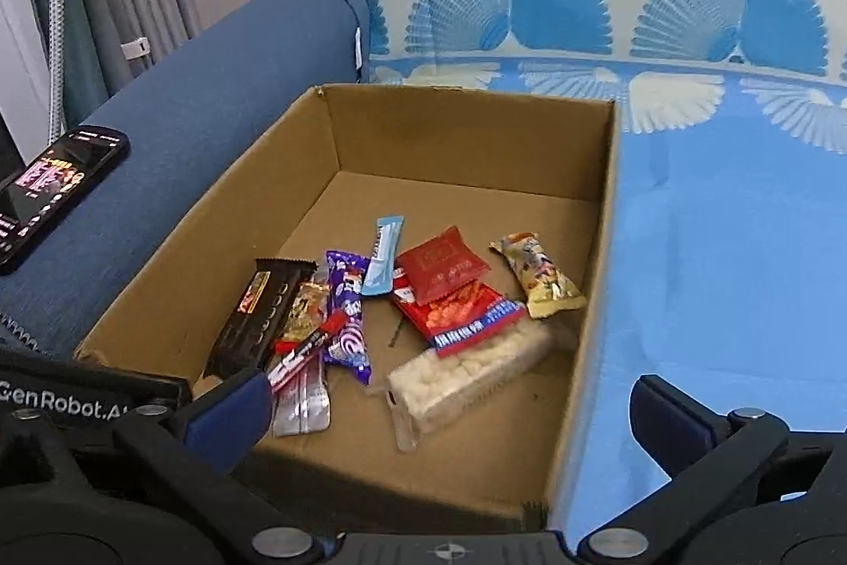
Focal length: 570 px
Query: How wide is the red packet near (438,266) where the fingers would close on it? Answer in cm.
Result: I'd put it at 5.0 cm.
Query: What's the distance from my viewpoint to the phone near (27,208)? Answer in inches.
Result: It's about 13.2 in away.
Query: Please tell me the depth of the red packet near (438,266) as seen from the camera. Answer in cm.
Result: The depth is 40.8 cm.
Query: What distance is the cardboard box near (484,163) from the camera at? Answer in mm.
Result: About 514 mm from the camera.
